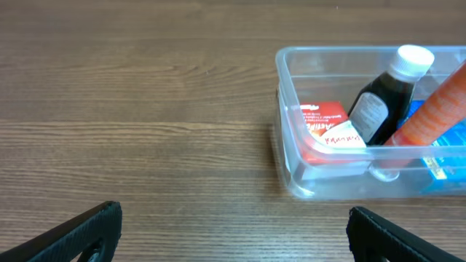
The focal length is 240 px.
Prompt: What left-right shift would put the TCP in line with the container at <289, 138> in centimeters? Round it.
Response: 5 to the right

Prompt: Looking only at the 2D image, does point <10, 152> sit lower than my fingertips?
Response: no

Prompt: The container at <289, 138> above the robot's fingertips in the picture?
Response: yes

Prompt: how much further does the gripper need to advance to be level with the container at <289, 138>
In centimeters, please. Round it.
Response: 11

